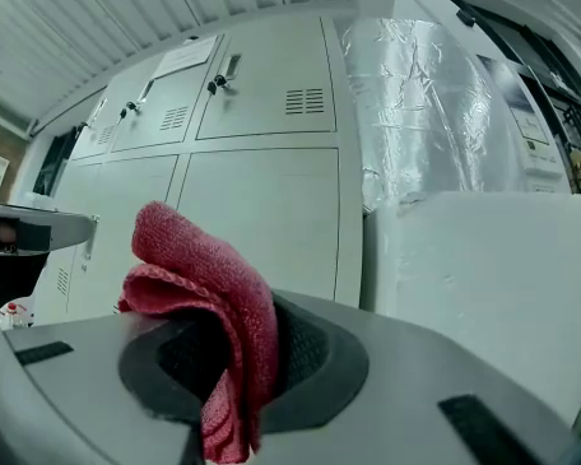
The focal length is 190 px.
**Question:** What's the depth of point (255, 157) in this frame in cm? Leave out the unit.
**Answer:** 28.8

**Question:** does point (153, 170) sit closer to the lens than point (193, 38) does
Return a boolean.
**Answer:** True

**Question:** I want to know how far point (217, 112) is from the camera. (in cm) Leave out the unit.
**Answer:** 31.5

